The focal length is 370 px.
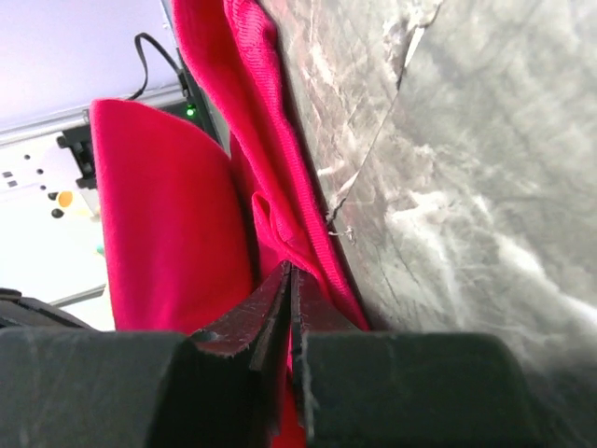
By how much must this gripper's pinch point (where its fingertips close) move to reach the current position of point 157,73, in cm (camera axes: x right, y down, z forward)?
(-28.4, -30.8, 55.8)

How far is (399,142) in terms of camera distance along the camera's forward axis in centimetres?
6.2

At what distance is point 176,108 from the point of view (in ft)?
1.458

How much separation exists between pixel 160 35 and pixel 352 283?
704 millimetres

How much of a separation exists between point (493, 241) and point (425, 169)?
1.6 cm

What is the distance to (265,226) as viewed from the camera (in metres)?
0.137

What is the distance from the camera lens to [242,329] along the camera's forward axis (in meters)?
0.079

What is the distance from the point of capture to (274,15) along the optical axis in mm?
101

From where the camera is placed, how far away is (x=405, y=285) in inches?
3.04

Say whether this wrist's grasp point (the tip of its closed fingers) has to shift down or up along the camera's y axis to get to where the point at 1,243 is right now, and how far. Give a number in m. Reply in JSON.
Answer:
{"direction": "down", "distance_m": 0.070}

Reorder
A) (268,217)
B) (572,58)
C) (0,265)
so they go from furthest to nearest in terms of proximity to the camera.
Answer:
1. (0,265)
2. (268,217)
3. (572,58)

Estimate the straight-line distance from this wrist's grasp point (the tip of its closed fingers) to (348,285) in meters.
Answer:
0.044

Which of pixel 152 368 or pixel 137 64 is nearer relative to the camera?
pixel 152 368

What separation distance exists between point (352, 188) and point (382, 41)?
0.037m

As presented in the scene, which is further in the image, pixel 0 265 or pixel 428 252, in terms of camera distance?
pixel 0 265

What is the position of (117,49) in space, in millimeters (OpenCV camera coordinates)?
(-337, -309, 647)

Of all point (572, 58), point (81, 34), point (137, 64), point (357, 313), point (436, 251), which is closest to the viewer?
point (572, 58)

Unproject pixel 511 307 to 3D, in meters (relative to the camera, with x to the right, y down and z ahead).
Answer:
(0.028, 0.011, 0.049)

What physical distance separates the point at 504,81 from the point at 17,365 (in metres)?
0.055

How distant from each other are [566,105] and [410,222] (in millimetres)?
36

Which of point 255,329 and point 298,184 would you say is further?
point 298,184

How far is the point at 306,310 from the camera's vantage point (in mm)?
92

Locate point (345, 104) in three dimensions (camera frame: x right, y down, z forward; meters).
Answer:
(0.008, -0.025, 0.077)

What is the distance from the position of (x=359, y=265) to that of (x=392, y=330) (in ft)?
0.062

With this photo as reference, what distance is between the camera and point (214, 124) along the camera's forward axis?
41.6 centimetres

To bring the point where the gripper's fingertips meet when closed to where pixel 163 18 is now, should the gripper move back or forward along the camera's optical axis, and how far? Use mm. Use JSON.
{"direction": "forward", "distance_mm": 479}

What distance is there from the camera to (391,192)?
7.0 cm
